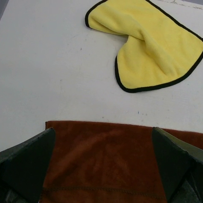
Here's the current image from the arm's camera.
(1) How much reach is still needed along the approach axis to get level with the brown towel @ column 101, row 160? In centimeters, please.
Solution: ~4.8 centimeters.
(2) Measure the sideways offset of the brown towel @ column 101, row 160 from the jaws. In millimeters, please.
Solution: 14 millimeters left.
